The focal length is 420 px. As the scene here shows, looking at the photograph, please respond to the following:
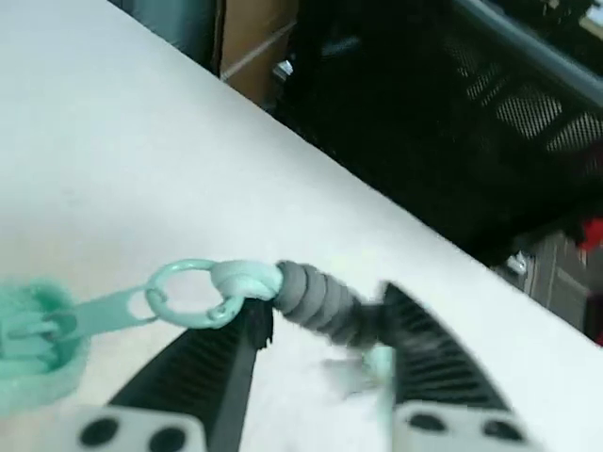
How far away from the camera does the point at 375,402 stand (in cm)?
31.4

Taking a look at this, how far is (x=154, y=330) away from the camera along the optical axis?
0.942 ft

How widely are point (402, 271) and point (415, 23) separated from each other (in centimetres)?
23.1

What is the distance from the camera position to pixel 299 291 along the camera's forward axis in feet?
0.374

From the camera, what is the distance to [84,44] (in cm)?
40.7

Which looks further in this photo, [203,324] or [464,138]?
[464,138]

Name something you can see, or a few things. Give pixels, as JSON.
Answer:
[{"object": "pull cord", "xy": [316, 297]}]

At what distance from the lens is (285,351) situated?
31.1 cm

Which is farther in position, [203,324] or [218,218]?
[218,218]

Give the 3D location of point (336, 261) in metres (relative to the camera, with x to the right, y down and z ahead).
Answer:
(0.023, 0.031, 0.371)

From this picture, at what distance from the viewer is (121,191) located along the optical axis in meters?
0.336

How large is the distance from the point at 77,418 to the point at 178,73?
16.21 inches

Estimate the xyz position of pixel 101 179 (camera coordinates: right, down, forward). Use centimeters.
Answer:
(-16.5, -3.7, 33.6)

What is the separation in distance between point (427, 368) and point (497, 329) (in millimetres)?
338

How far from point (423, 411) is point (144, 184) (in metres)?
0.317

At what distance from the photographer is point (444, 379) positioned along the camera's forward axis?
0.294 ft

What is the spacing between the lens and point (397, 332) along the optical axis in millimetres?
105

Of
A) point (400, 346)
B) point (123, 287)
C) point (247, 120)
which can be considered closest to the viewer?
point (400, 346)
